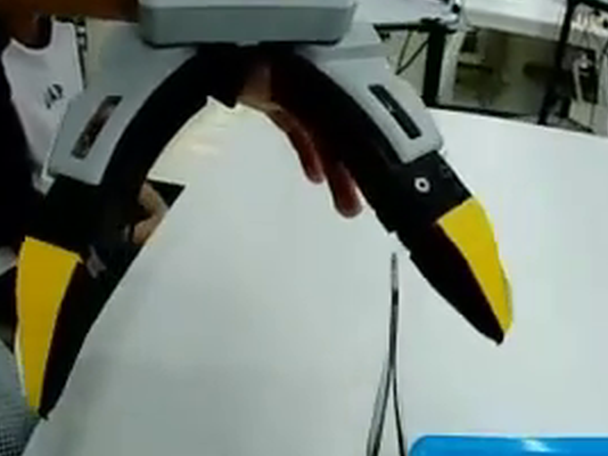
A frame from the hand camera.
Give the depth of the point at (429, 379) relative to the camera. Measure in millimetres.
~277mm
Which object, the point at (552, 381) or the point at (235, 133), has more distance to the camera?
the point at (235, 133)
Can you tell me whether the point at (222, 368) or the point at (495, 432) is closer to the camera?
the point at (495, 432)
Where along the depth axis is the point at (251, 30), counting from the camera in millimetres?
~158mm
What's the as-the-crow-flies distance from the point at (552, 381) to the point at (267, 267) in millimetres?
~221mm
